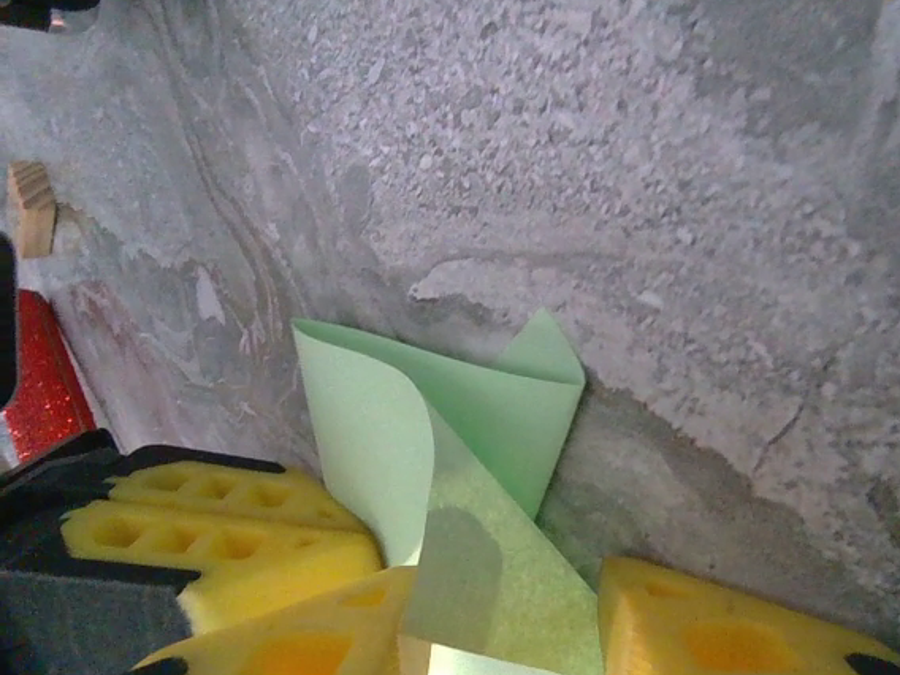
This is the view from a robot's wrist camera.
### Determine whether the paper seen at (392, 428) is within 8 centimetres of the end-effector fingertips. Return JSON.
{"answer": true}

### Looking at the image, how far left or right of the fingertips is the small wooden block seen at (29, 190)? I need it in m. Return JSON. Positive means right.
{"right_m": -0.253}

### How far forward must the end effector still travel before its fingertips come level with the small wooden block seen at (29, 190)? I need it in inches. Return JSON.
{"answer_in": 10.3}

